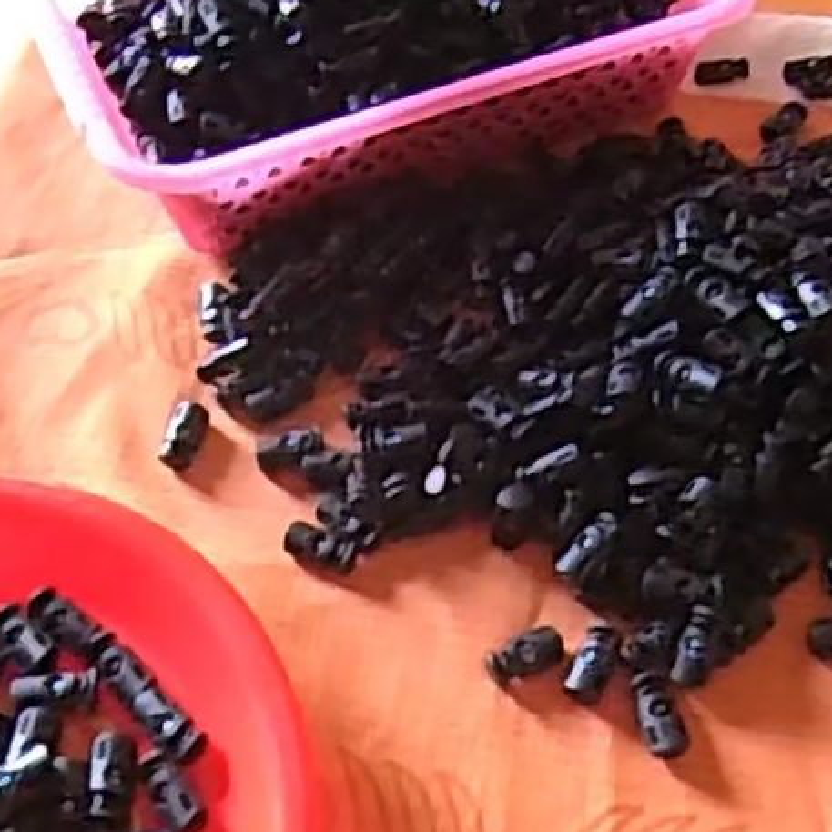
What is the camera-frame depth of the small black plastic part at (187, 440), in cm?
49.9
